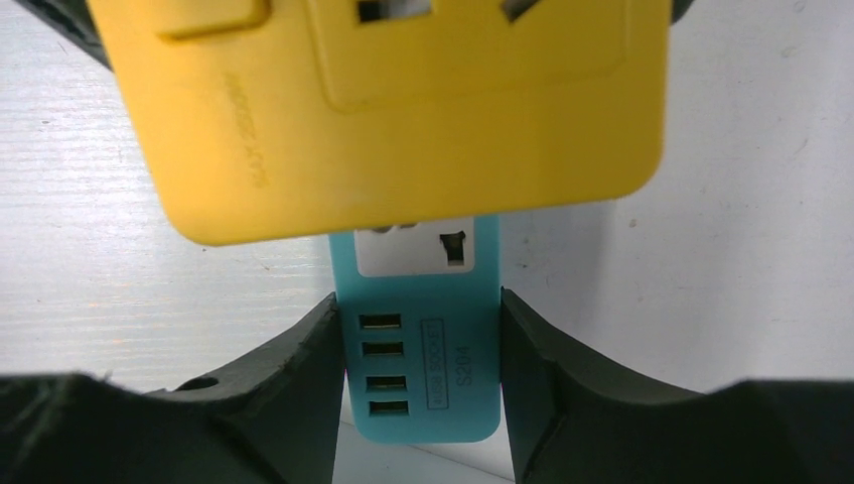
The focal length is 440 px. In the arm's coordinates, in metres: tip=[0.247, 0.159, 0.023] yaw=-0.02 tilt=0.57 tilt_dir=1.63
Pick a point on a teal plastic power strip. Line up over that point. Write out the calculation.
Teal plastic power strip: at (419, 320)
Spot straight below the gripper: (424, 297)
Offset right in the picture: about 0.001 m
Offset up in the picture: about 0.004 m
Picture right, in the arm's axes = (cos(yaw), sin(yaw)) = (cos(-0.02), sin(-0.02)) = (1.000, -0.020)
Picture up, in the arm's axes = (-sin(yaw), cos(yaw)) = (0.020, 1.000)
Move = offset right * picture right + offset up * picture up = 0.001 * (1.000, -0.020) + 0.004 * (0.020, 1.000) = (0.001, 0.004) m
Target = tip + move = (0.247, 0.159) + (0.001, 0.004) = (0.248, 0.163) m
Length of the move = sqrt(0.001^2 + 0.004^2) = 0.004 m
Lined up before the move (within 0.02 m)? 0.004 < 0.02, so yes
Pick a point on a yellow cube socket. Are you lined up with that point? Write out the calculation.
Yellow cube socket: at (333, 115)
Spot straight below the gripper: (424, 297)
Offset right in the picture: about -0.006 m
Offset up in the picture: about 0.062 m
Picture right, in the arm's axes = (cos(yaw), sin(yaw)) = (cos(-0.02), sin(-0.02)) = (1.000, -0.020)
Picture up, in the arm's axes = (-sin(yaw), cos(yaw)) = (0.020, 1.000)
Move = offset right * picture right + offset up * picture up = -0.006 * (1.000, -0.020) + 0.062 * (0.020, 1.000) = (-0.005, 0.062) m
Target = tip + move = (0.247, 0.159) + (-0.005, 0.062) = (0.242, 0.221) m
Length of the move = sqrt((-0.005)^2 + 0.062^2) = 0.062 m
Lined up (within 0.02 m)? 0.062 >= 0.02, so no
